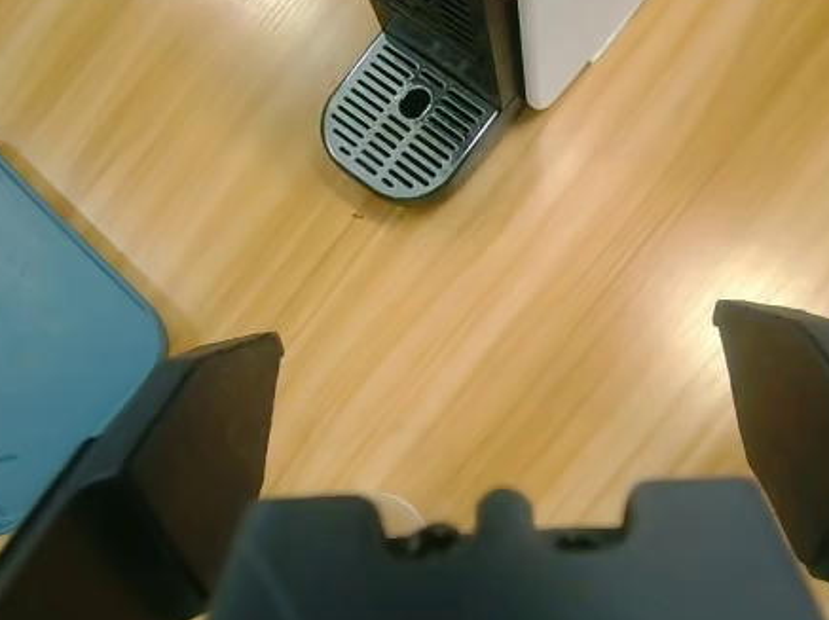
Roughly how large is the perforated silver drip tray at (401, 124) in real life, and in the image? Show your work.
Physical size ≈ 7.4 cm
Edges: (360, 181), (440, 73)
Size in the image = √((440 − 360)² + (181 − 73)²) = 134 px
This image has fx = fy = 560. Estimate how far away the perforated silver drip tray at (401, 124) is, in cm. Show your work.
Depth = focal length × physical size / size in the image = 560 × 7.4 / 134 = 30.9 cm
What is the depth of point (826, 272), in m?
0.301
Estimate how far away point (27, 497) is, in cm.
33.1
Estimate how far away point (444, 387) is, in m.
0.316
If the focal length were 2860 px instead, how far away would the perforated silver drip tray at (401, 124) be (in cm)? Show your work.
Depth = focal length × physical size / size in the image = 2860 × 7.4 / 134 = 157.9 cm
